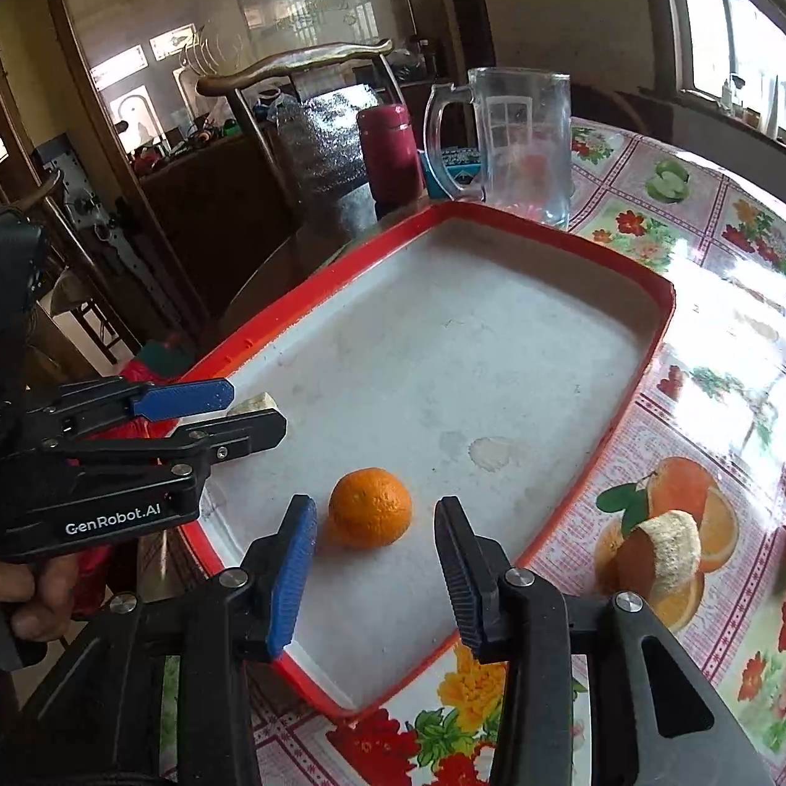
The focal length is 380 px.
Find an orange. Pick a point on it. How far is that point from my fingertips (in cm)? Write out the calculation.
Where the fingertips would meet: at (374, 512), depth ≈ 12.9 cm
Orange: at (370, 508), depth ≈ 14.5 cm
Forward = object depth − fingertip depth = 14.5 − 12.9 = 1.6 cm
Right of the fingertips ≈ -0.2 cm
Down from the fingertips ≈ 0.2 cm
Straight-line distance = √(forward² + right² + down²) = √(1.6² + (-0.2)² + 0.2²) = 1.6 cm
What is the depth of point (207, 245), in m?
1.01
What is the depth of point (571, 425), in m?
0.18
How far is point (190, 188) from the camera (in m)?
0.86
